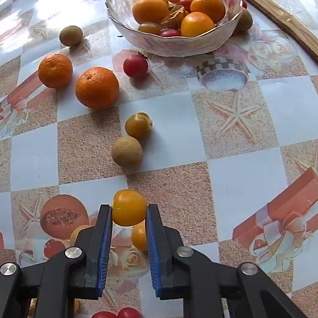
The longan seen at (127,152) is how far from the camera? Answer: 15.6 centimetres
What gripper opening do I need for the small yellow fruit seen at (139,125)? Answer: 2.0 centimetres
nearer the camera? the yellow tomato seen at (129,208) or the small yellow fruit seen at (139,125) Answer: the yellow tomato
